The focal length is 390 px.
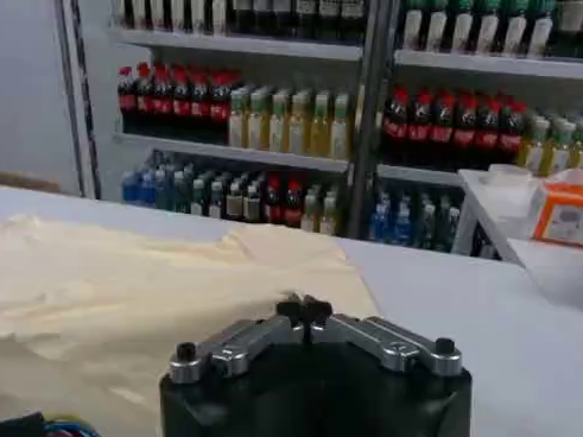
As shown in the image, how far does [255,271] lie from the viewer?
20.87 inches

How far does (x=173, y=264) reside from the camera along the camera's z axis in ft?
1.75

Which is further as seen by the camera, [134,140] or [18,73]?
[18,73]

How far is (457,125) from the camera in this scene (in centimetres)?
126.3

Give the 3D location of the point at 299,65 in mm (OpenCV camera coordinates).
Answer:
(33, -603, 1566)

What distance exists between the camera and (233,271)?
527mm

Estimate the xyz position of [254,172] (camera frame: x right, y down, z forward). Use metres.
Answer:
(-0.152, -0.188, 1.635)

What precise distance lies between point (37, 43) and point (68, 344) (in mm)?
2343

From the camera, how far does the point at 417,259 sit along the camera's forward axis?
1.952 feet

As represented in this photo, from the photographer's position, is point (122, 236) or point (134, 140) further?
point (134, 140)

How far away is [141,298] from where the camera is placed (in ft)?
1.49

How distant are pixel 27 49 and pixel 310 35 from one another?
175.7 cm

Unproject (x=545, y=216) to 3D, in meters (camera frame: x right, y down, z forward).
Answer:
(0.442, -0.003, 0.676)

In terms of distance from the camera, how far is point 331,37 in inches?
50.82

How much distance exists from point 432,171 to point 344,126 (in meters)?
0.33

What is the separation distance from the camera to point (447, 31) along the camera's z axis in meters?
1.21

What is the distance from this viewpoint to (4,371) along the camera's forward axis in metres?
0.34

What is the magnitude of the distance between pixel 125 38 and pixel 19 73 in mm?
1279

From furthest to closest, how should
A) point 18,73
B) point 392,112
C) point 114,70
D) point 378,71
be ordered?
point 18,73
point 114,70
point 392,112
point 378,71

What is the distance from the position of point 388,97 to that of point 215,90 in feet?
1.96

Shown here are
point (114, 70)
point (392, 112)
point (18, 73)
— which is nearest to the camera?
point (392, 112)

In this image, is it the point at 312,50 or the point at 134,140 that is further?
the point at 134,140

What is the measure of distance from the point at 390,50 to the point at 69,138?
1947mm
